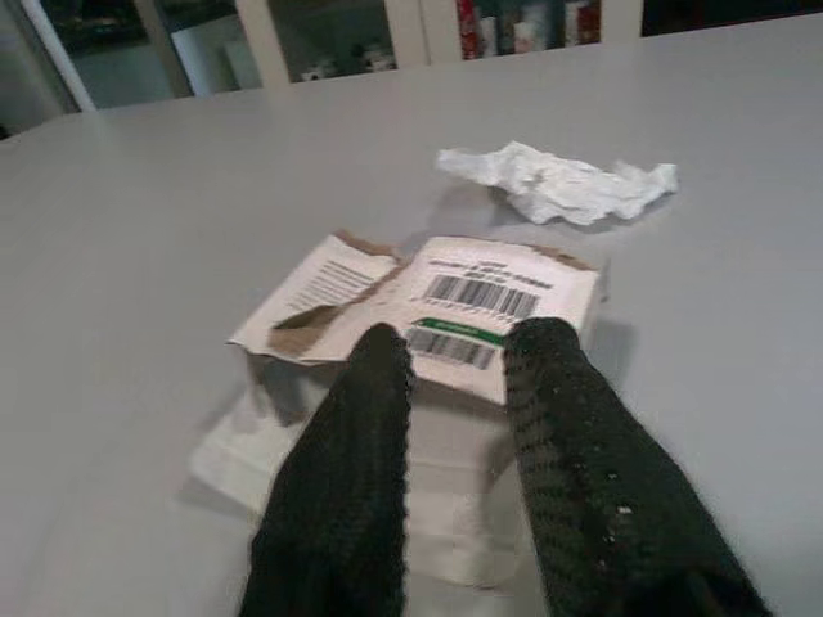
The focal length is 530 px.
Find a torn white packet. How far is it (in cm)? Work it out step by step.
Location: (549, 187)
Endpoints: (443, 170), (654, 201)
Size in the image = sqrt((654 - 443)^2 + (201 - 170)^2) = 213 px
Physical size: about 9.6 cm
Distance = focal length * physical size / size in the image = 530 * 9.6 / 213 = 23.9 cm
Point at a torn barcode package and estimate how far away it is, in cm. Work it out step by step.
Location: (455, 298)
Endpoints: (249, 319), (589, 316)
Size in the image = sqrt((589 - 249)^2 + (319 - 316)^2) = 340 px
Physical size: about 10.9 cm
Distance = focal length * physical size / size in the image = 530 * 10.9 / 340 = 17.0 cm
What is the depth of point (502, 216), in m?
0.26
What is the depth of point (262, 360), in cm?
16.9
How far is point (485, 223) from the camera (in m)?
0.26
